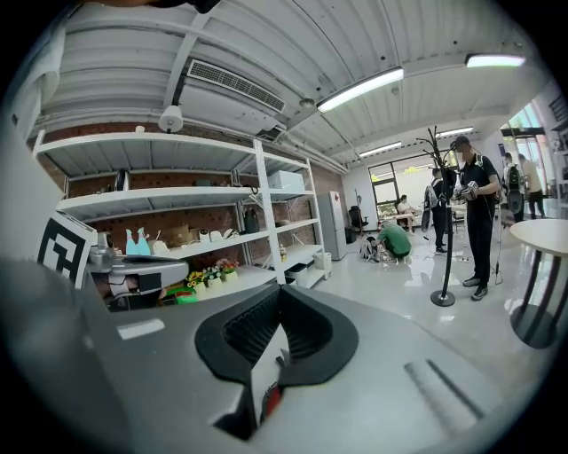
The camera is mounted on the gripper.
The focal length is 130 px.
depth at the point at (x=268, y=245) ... 78.9in.
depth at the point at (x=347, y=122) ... 86.7in.
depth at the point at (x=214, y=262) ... 55.1in.
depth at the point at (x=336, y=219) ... 102.4in.
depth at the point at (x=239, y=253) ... 64.4in.
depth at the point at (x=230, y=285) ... 41.5in.
